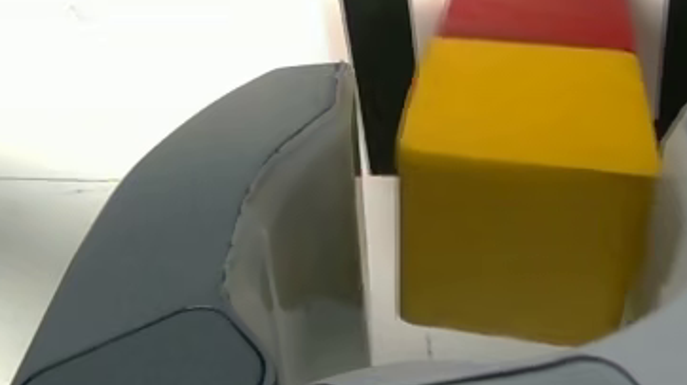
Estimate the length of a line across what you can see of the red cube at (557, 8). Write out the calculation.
Actual span ≈ 4.0 cm
Endpoints: (448, 0), (632, 15)
Span in the image = √((632 − 448)² + (15 − 0)²) = 185 px
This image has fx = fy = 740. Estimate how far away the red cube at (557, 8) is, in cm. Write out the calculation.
Depth = focal length × actual span ÷ span in the image = 740 × 4.0 ÷ 185 = 16.0 cm
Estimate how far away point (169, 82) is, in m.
0.221
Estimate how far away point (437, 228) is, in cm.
11.9
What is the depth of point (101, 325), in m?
0.075
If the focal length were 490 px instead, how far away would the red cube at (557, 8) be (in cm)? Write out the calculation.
Depth = focal length × actual span ÷ span in the image = 490 × 4.0 ÷ 185 = 10.6 cm
